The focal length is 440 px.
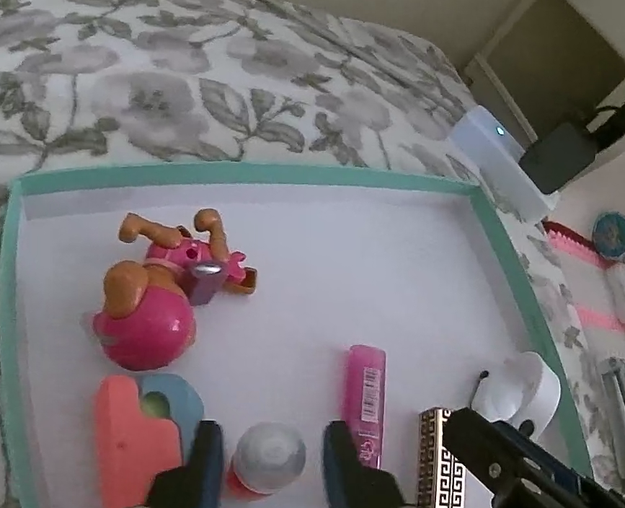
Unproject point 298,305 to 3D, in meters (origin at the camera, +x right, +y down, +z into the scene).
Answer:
(-0.007, 0.026, 0.224)

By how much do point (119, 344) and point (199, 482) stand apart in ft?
0.266

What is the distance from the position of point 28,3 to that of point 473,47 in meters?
0.557

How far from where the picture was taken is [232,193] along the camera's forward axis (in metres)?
0.234

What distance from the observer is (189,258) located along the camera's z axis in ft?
0.604

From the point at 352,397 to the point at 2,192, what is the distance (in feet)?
0.683

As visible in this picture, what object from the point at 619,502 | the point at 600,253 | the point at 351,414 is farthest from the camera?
the point at 600,253

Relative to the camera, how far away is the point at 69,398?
0.508 ft

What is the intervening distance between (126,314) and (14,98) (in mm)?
185

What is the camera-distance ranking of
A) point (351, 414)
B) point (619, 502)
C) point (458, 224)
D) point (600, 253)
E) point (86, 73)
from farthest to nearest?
point (600, 253) → point (458, 224) → point (86, 73) → point (351, 414) → point (619, 502)

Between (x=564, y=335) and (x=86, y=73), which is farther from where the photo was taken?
(x=564, y=335)

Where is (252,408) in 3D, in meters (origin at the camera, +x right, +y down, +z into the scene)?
(-0.026, 0.068, 0.186)

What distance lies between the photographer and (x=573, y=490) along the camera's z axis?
12.9 centimetres

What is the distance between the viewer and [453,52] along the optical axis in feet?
1.878

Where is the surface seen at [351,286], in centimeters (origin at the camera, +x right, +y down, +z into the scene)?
(2.2, 1.8, 24.5)

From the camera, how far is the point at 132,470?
134 mm

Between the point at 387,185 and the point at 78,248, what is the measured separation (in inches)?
7.22

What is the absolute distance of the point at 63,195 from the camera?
0.186 metres

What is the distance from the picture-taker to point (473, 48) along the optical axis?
0.570 m

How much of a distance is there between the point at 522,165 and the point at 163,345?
344mm

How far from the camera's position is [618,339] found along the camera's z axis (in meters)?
0.399

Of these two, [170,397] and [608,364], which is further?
[608,364]

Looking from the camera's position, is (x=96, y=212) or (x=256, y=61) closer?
(x=96, y=212)
